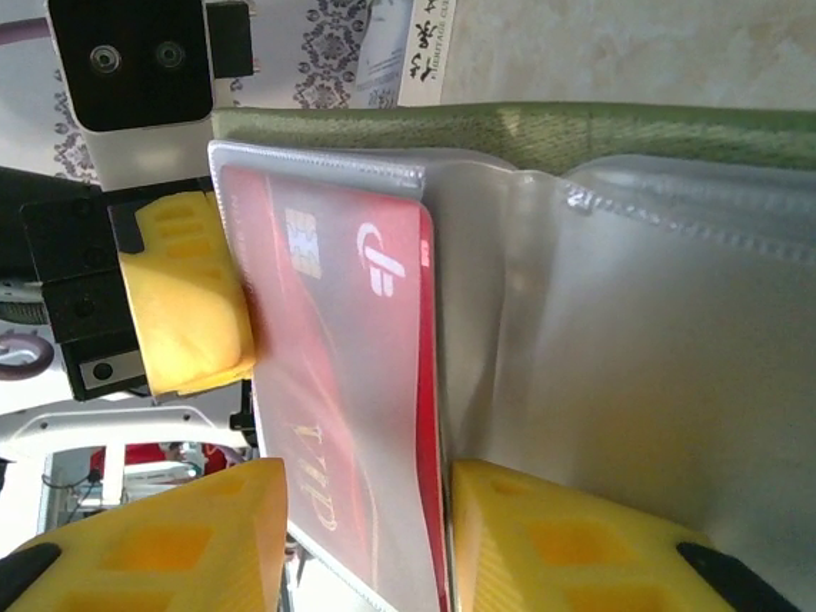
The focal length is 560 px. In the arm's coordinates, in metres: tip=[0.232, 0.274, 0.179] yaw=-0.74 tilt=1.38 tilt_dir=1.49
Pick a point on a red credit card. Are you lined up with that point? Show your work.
Red credit card: pixel (333, 260)
Spot straight below the gripper: (396, 487)
Offset right in the picture: about 0.013 m (as if seen from straight overhead; perspective puts the point's pixel left of the landing spot)
Offset up in the picture: about 0.035 m
Picture right, in the arm's axes = (cos(yaw), sin(yaw)) = (cos(-0.74), sin(-0.74)) = (0.738, -0.674)
Picture up, in the arm's axes = (-sin(yaw), cos(yaw)) = (0.674, 0.738)
Move = offset right * picture right + offset up * picture up = 0.013 * (0.738, -0.674) + 0.035 * (0.674, 0.738) = (0.033, 0.017) m
Target = tip + move = (0.232, 0.274) + (0.033, 0.017) = (0.265, 0.291) m
Distance to move = sqrt(0.033^2 + 0.017^2) = 0.037 m
Lined up (within 0.02 m)? 0.037 >= 0.02, so no
